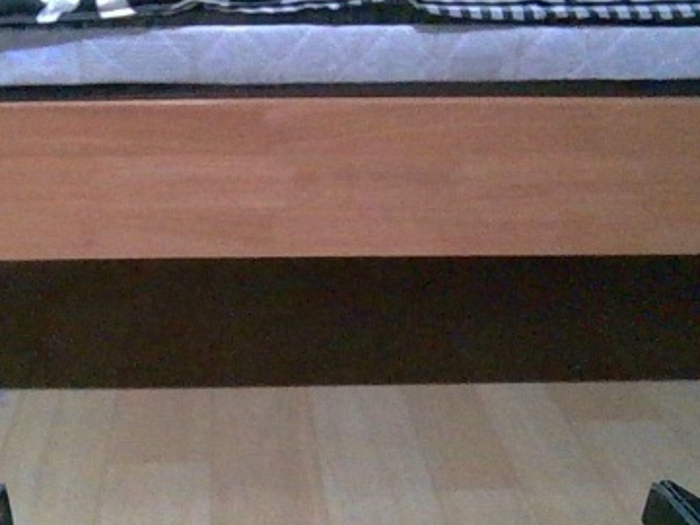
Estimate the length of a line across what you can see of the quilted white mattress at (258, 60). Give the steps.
True span ≈ 5.5 cm
Opposite edges: (258, 26), (259, 84)
Span in pixels = √((259 - 258)² + (84 - 26)²) = 58 px
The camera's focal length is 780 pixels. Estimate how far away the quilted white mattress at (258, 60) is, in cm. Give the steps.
Depth = focal length × true span / span in pixels = 780 × 5.5 / 58 = 74.0 cm
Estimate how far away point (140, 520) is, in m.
0.86
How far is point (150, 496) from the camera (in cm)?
89.1
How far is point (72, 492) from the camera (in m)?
0.90
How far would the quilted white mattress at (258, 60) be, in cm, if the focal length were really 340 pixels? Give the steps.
Depth = focal length × true span / span in pixels = 340 × 5.5 / 58 = 32.2 cm
